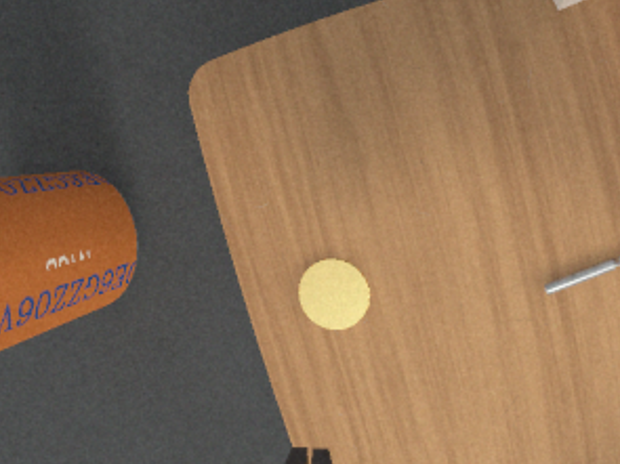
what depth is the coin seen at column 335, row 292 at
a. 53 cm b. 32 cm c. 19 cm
c
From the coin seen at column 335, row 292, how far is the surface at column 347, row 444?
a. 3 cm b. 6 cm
b
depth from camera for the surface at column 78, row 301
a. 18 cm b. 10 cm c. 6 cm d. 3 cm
a
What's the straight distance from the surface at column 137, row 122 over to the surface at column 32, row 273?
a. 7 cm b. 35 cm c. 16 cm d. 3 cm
a
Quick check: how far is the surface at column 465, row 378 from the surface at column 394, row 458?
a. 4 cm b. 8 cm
a
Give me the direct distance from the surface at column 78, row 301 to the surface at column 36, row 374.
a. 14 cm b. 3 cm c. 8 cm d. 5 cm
c
